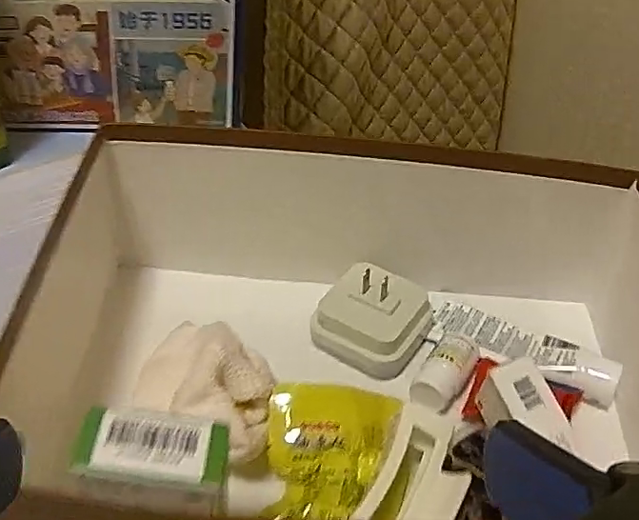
(1) Checking: how far is the spot at 433,190 from my camera right now? (in cm) Digits only.
Solution: 43.3
(2) Report the depth value at the spot at 432,188. (in cm) Digits only.
Solution: 43.3
(3) I'd like the distance from the camera to the spot at 138,510. (in cm) Digits only.
Solution: 22.7
(4) Which would the camera see as farther away: the spot at 609,231 or the spot at 270,124?
Solution: spot at 270,124
(5) Let me know whether the spot at 607,333 is farther from the camera than 100 cm. Yes or no?
Solution: No
(6) Next, the distance between the spot at 138,510 and the spot at 433,190. (in cm) Digits only.
Solution: 27.6
